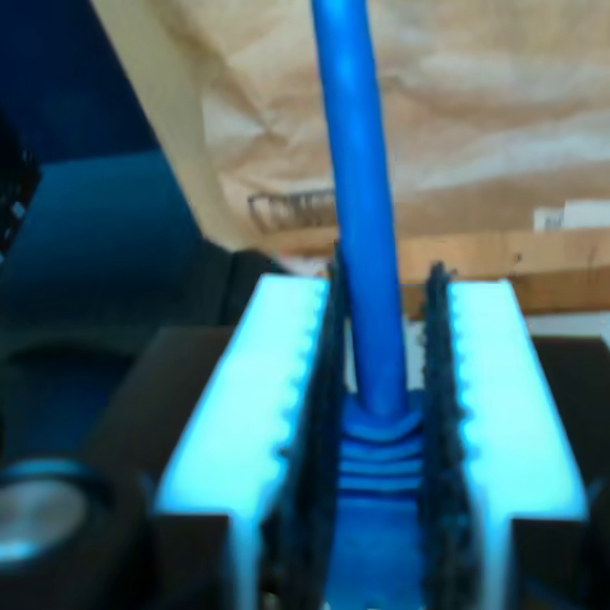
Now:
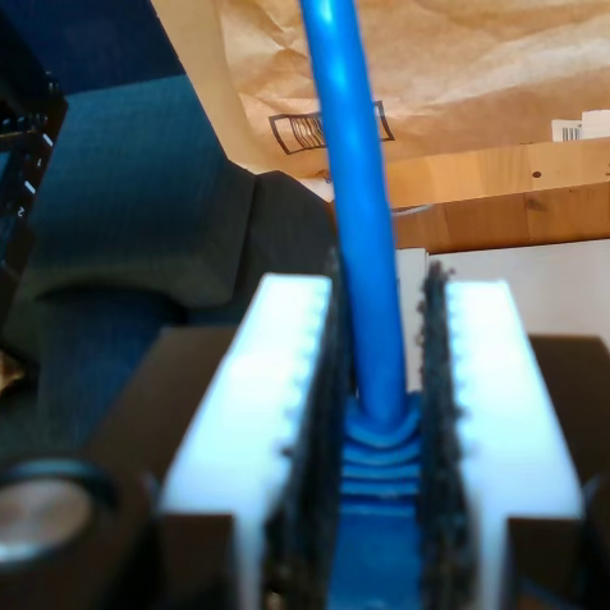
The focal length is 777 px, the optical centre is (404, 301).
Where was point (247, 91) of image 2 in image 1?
[226, 170]
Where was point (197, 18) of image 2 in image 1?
[177, 98]
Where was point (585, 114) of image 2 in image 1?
[567, 204]
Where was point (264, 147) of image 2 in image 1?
[242, 224]
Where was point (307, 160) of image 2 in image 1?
[286, 239]
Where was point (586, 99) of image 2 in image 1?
[568, 190]
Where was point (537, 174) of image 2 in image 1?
[518, 257]
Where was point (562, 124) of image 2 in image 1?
[544, 214]
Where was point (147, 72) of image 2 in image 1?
[126, 145]
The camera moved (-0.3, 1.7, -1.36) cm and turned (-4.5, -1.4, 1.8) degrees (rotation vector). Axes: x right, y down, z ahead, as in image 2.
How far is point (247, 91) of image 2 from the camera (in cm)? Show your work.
Same point in image 1: (226, 170)
Lens distortion: small
Corrected for the turn = (226, 170) rotated by (4.5, 1.4, -1.8) degrees = (238, 113)
Shift in y = 113 − 91 = 22 px
Pixels from centre = 113 − 301 = -188 px
Depth = (focal length × move down − pixels from centre × move ahead) / shift = (777 × 1.7 − (-188) × (-1.36)) / 22 = (1320.9 − 255.68) / 22 = 1065.22 / 22 = 48.4 cm
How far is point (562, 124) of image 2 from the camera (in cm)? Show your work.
Same point in image 1: (544, 214)
Lens distortion: small
Corrected for the turn = (544, 214) rotated by (4.5, 1.4, -1.8) degrees = (562, 146)
Shift in y = 146 − 124 = 22 px
Pixels from centre = 146 − 301 = -155 px
Depth = (focal length × move down − pixels from centre × move ahead) / shift = (777 × 1.7 − (-155) × (-1.36)) / 22 = (1320.9 − 210.8) / 22 = 1110.1 / 22 = 50.5 cm
